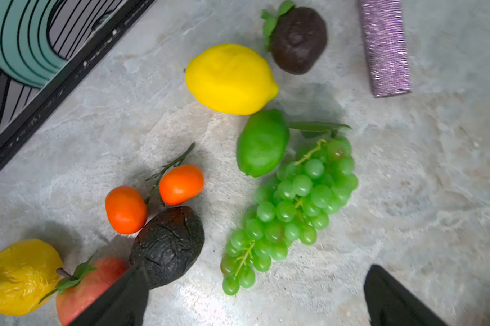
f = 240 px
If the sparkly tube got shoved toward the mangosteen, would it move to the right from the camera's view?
No.
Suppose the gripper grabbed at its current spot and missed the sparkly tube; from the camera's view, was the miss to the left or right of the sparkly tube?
Left.
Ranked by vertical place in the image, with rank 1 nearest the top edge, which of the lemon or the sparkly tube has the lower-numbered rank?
The sparkly tube.
